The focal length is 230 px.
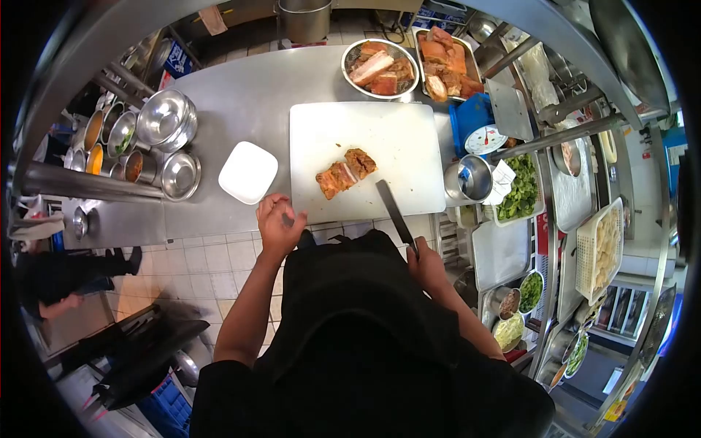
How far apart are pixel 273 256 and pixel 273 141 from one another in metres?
0.342

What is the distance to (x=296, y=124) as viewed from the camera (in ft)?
1.988

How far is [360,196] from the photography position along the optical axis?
615 mm

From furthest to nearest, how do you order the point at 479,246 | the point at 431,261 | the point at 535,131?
the point at 479,246 → the point at 535,131 → the point at 431,261

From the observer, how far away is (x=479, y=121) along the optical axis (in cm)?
55.0

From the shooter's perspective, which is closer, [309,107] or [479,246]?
[309,107]

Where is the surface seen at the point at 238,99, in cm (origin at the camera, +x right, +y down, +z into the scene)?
(-35.7, -34.3, 59.2)

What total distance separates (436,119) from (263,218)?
0.591 meters

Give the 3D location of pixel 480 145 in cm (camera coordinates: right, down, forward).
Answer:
(42.3, -20.2, 63.2)

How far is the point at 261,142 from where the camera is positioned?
60.3 centimetres

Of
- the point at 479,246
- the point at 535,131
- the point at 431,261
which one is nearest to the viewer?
the point at 431,261

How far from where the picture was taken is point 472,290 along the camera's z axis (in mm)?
1322

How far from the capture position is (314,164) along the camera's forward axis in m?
0.607

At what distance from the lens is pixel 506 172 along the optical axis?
59.9 cm

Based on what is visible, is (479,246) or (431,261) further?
(479,246)

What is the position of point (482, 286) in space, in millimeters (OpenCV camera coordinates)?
(641, 389, 913)

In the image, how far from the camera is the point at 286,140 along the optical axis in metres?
0.608

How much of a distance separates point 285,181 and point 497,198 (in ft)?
2.236

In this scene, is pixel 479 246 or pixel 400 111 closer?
pixel 400 111

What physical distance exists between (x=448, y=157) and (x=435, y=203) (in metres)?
0.166

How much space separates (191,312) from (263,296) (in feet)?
5.358

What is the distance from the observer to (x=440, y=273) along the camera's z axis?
47.1 centimetres

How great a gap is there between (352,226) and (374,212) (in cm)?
85.8
